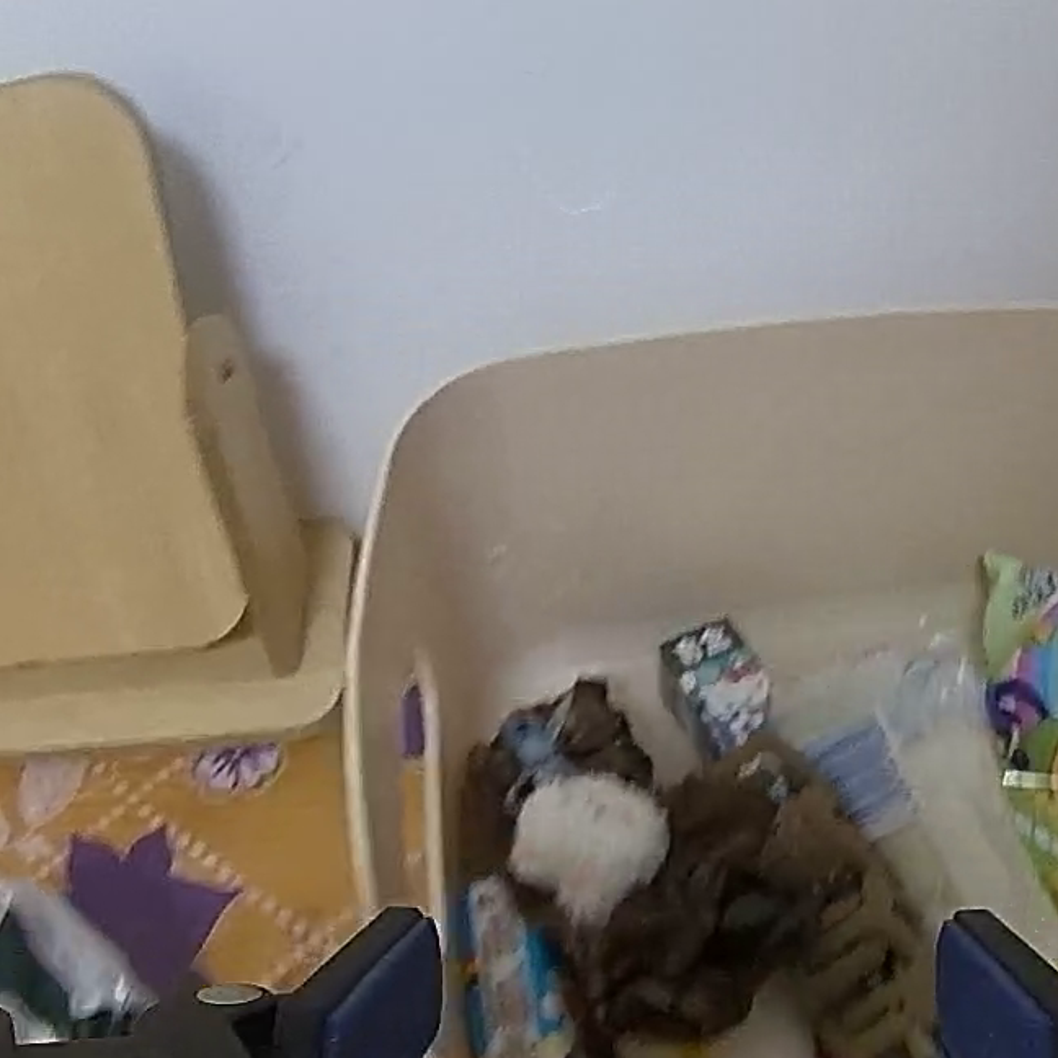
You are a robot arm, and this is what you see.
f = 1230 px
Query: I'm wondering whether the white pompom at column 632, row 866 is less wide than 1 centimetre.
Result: no
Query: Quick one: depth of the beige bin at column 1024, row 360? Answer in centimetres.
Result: 33 centimetres
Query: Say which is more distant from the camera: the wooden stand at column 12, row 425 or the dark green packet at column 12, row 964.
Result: the wooden stand
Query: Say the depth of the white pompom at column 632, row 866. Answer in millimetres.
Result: 279 millimetres
